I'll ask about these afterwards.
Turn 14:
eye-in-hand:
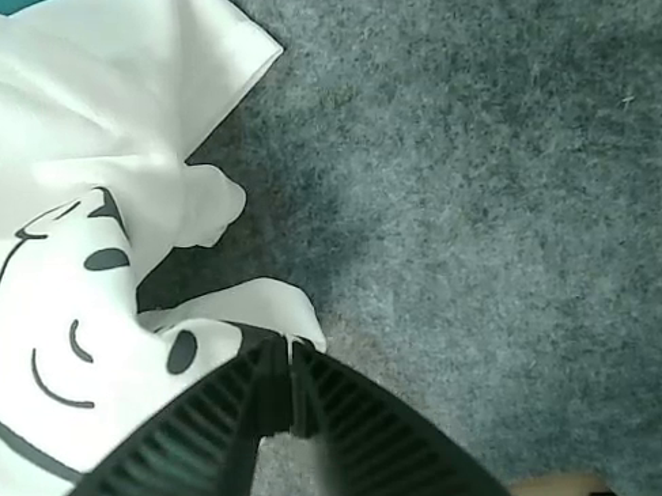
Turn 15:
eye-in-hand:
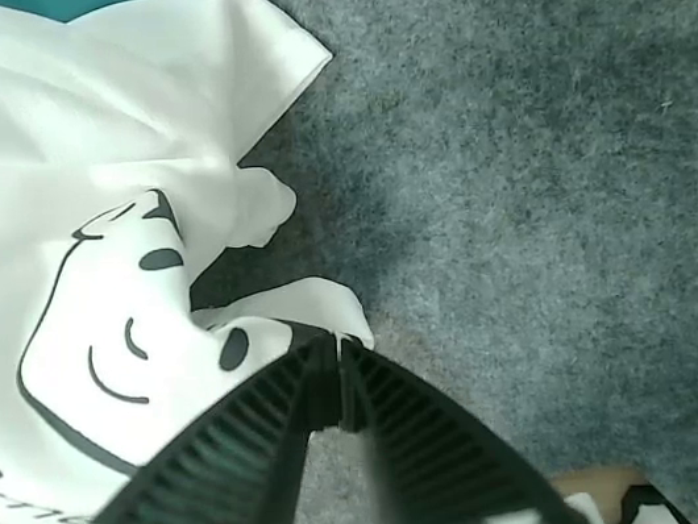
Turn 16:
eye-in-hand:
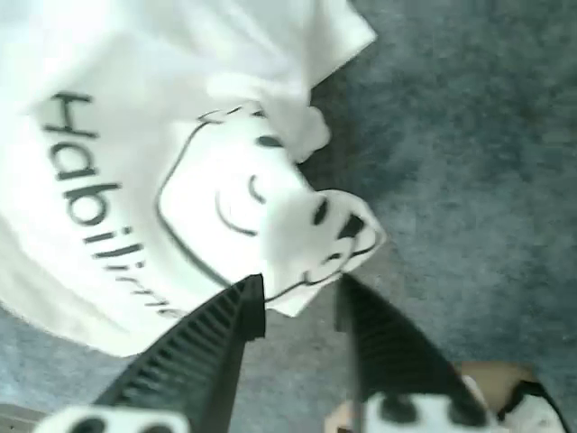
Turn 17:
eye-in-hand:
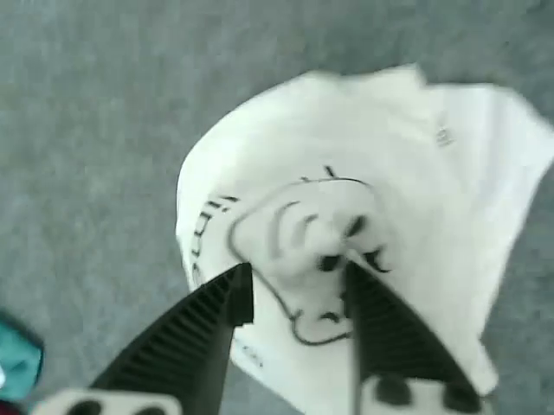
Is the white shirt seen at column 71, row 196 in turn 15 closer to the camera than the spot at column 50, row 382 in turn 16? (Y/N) Y
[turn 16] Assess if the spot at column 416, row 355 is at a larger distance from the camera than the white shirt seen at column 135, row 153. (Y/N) N
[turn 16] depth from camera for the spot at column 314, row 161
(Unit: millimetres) roughly 230mm
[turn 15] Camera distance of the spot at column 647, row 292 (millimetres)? roughly 219mm
